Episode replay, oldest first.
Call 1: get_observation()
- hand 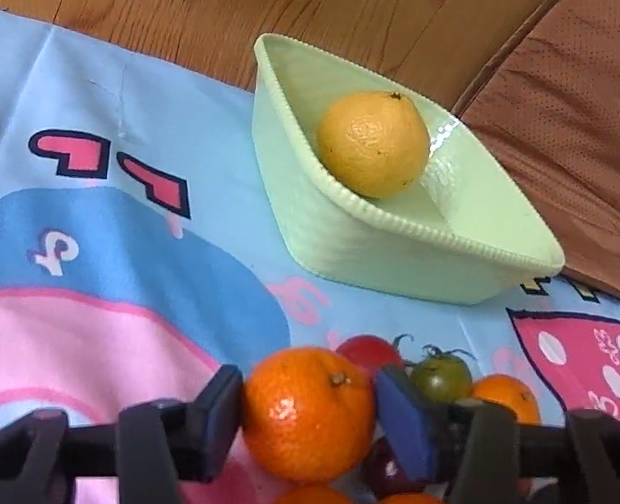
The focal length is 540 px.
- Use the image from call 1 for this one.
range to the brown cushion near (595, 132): 488 millimetres
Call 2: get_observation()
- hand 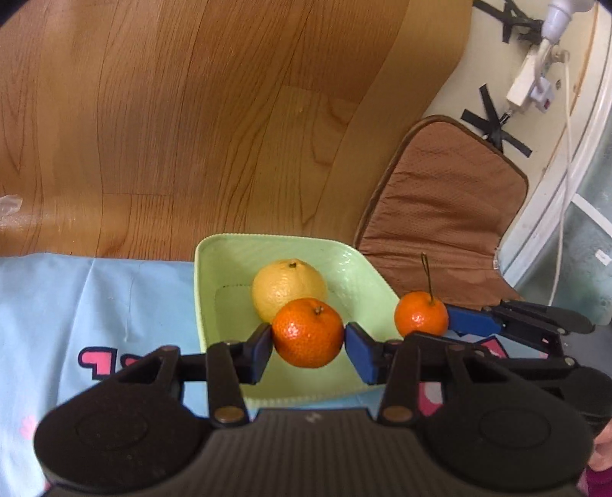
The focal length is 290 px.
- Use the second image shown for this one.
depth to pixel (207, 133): 249 millimetres
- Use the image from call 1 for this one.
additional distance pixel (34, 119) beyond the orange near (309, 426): 86 millimetres
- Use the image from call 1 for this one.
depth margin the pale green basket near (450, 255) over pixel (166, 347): 56 millimetres
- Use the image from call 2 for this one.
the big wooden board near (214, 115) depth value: 235 millimetres
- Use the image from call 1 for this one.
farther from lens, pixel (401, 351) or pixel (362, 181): pixel (362, 181)
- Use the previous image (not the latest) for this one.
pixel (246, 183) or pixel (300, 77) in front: pixel (246, 183)
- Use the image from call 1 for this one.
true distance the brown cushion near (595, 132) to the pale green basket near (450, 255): 367 millimetres
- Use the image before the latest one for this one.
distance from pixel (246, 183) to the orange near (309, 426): 161 millimetres
